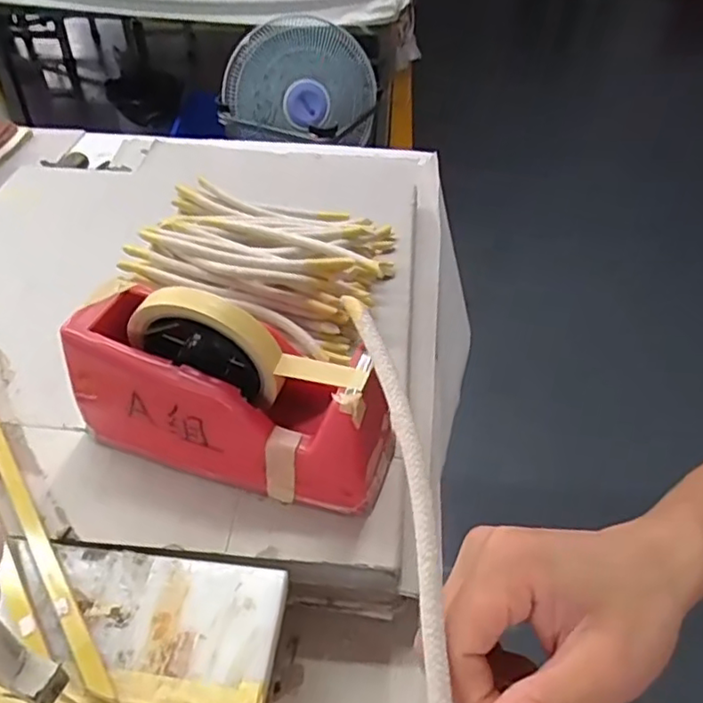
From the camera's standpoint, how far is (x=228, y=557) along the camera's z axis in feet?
1.219

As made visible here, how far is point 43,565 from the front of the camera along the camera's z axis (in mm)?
360

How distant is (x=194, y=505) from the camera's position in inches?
15.59

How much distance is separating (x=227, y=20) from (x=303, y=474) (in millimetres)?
1678

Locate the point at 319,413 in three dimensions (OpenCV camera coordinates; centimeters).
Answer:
(-2.1, 4.1, 41.4)

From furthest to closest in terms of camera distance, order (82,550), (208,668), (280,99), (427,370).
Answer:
(280,99), (427,370), (82,550), (208,668)

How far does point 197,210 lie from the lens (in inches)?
23.81

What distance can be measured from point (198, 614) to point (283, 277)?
24.5 centimetres

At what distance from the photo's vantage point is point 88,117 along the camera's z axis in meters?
2.369

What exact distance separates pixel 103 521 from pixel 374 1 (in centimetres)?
160.2

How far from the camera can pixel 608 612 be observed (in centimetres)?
24.0

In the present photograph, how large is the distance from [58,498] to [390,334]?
26.6 centimetres

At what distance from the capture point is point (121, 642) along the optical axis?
1.101 feet

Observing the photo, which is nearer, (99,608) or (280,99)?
(99,608)

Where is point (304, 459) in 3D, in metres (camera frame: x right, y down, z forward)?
(-0.027, 0.063, 0.367)

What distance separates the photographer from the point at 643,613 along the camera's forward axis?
245 mm

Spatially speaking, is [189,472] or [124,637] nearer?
[124,637]

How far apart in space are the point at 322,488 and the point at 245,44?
1.461 metres

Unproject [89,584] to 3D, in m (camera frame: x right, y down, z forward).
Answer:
(-0.150, 0.133, 0.359)

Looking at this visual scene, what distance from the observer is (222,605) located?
351 mm

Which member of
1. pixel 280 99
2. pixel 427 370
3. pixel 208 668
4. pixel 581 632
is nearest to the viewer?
pixel 581 632

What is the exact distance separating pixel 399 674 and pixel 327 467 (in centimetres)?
13.8

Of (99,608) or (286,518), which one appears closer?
(99,608)
